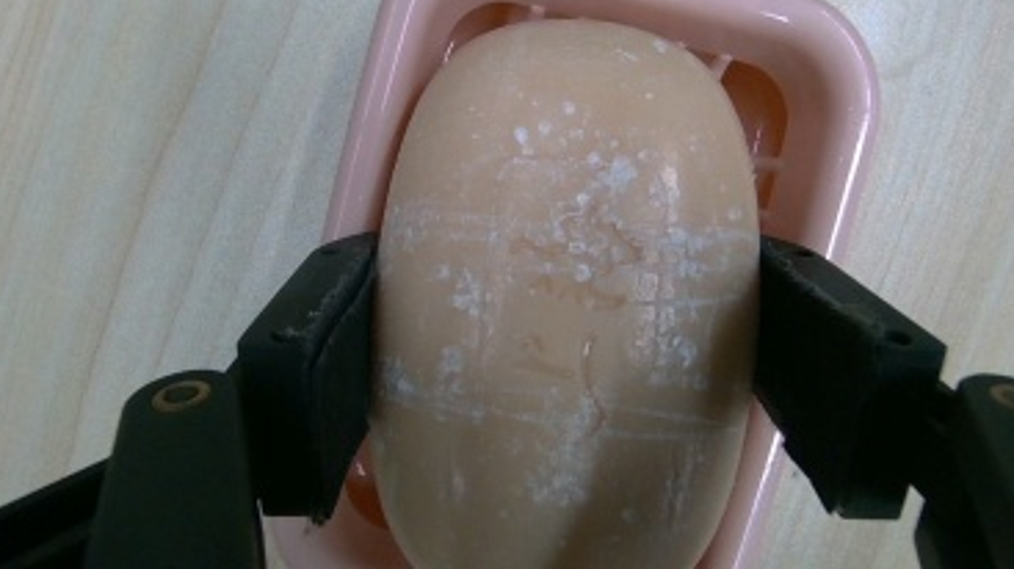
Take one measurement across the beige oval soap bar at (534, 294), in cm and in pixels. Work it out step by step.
True span ≈ 5.1 cm
Endpoints: (380, 291), (755, 300)
Span in pixels = √((755 − 380)² + (300 − 291)²) = 375 px
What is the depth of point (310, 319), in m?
0.069
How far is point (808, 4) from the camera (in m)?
0.098
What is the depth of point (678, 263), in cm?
7.5
